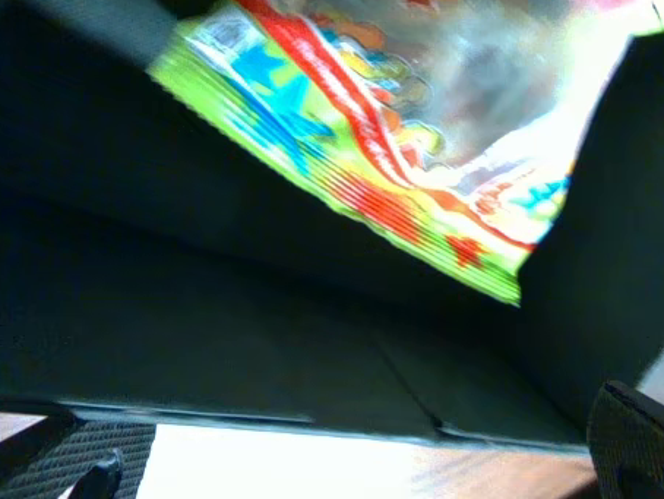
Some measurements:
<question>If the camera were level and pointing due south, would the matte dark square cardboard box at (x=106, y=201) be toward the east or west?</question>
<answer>east</answer>
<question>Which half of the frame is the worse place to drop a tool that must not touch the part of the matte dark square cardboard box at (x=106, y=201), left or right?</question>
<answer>left</answer>
